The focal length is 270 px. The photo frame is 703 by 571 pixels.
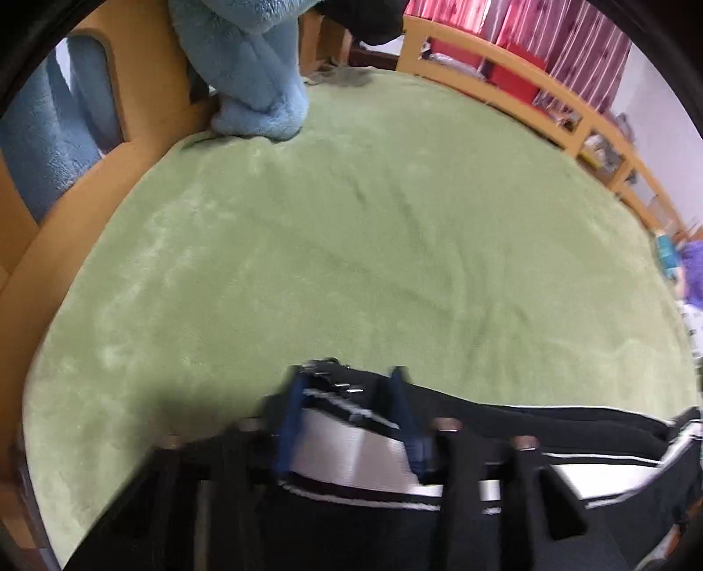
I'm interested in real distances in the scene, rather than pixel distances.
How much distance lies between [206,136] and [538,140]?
0.882 m

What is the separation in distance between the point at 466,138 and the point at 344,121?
0.251 meters

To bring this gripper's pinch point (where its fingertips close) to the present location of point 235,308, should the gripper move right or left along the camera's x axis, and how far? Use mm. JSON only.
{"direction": "left", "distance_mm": 73}

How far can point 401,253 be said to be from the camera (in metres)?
0.223

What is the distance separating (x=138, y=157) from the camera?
20.6 centimetres

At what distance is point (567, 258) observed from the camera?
0.283 m

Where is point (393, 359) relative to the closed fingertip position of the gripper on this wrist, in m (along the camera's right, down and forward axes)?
(0.030, 0.000, 0.041)

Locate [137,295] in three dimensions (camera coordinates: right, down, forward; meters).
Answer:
(-0.154, -0.008, 0.156)

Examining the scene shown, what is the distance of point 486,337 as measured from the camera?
0.192m

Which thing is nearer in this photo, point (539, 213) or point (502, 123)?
point (539, 213)

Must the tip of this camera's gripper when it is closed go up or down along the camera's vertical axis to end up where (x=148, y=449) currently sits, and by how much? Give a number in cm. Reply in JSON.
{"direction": "down", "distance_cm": 4.9}

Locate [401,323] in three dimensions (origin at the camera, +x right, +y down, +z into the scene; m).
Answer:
(0.038, 0.012, 0.187)

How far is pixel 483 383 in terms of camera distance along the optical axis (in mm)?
172

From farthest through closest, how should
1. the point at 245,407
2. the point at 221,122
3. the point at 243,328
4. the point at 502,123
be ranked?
the point at 502,123, the point at 221,122, the point at 243,328, the point at 245,407

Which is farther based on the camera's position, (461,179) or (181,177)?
(461,179)

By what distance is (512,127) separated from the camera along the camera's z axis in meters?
0.561

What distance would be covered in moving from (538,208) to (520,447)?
41.8 cm

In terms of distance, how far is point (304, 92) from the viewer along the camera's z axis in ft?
0.942

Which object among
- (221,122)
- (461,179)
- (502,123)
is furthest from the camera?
(502,123)

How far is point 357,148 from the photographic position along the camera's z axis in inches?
12.28

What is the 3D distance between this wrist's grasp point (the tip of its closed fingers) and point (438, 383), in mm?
73

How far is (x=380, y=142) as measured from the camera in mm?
333

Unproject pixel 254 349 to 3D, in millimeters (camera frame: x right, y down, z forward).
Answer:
(-57, 27, 158)

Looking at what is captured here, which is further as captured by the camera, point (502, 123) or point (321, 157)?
point (502, 123)

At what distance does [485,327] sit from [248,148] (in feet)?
1.021

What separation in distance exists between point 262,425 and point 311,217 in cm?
18.7

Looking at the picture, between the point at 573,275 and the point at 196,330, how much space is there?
0.417m
